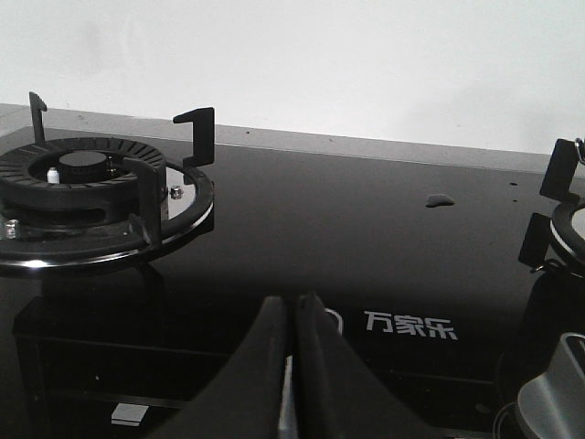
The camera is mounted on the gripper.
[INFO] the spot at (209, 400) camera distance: 6.9 cm
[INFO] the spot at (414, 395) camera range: 19.5 cm
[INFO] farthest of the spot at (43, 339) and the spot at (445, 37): the spot at (445, 37)
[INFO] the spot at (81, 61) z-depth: 53.8 cm
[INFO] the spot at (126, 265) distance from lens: 27.0 cm
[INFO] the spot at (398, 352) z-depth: 22.0 cm
